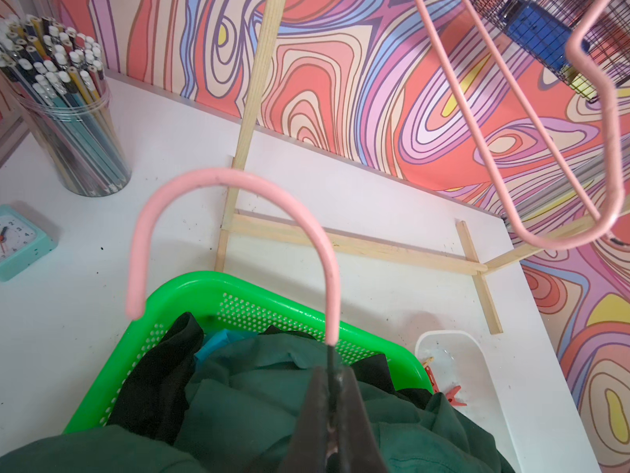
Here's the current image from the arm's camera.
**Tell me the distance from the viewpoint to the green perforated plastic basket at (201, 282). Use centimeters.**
Approx. 31.0 centimeters

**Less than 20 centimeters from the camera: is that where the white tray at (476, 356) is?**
No

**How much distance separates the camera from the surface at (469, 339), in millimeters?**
Approx. 470 millimeters

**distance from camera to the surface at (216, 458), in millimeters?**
Approx. 215 millimeters

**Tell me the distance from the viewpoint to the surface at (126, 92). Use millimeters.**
Approx. 498 millimeters

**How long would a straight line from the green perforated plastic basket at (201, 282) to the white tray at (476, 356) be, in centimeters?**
Approx. 48.1 centimeters

